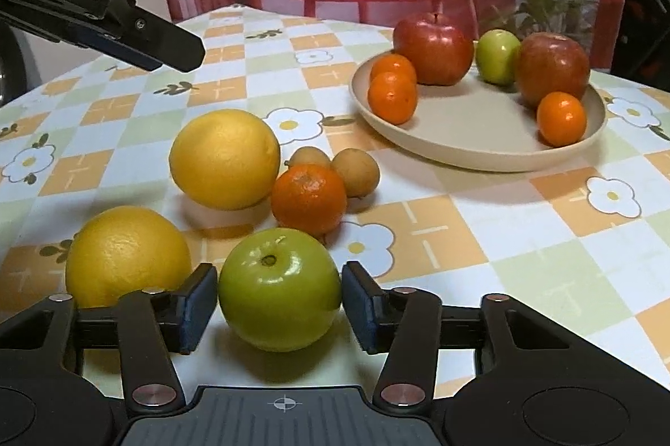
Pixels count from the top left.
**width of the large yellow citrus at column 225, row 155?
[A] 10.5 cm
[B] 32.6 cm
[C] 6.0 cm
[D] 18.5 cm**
[C]

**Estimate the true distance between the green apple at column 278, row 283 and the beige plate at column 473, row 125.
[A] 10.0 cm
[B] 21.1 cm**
[B]

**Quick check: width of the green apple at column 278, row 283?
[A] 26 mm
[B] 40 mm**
[B]

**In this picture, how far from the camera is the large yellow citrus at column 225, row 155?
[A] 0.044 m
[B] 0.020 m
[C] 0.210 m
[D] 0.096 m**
[C]

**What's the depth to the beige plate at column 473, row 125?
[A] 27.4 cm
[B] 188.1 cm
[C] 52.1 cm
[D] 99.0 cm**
[A]

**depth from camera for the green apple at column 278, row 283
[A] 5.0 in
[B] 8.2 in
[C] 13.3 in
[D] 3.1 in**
[A]

